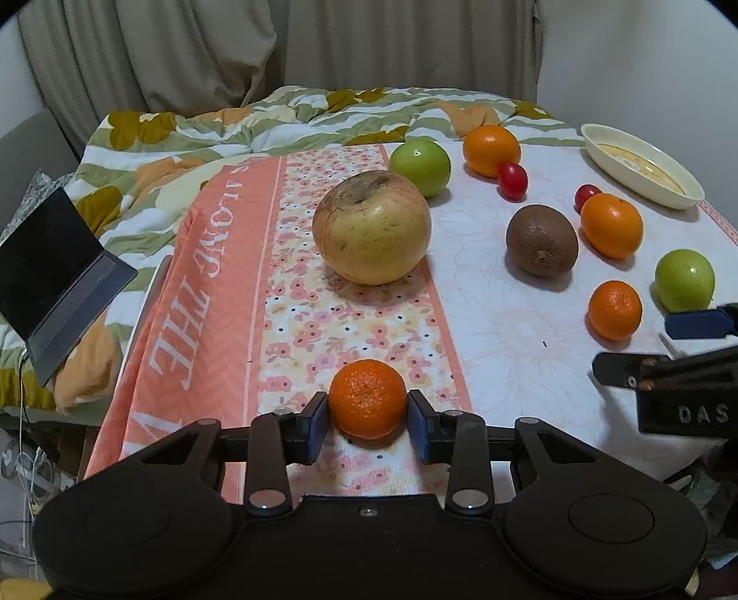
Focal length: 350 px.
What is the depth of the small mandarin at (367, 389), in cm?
15.4
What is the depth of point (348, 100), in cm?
101.5
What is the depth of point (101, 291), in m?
0.52
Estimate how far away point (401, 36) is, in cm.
104.1
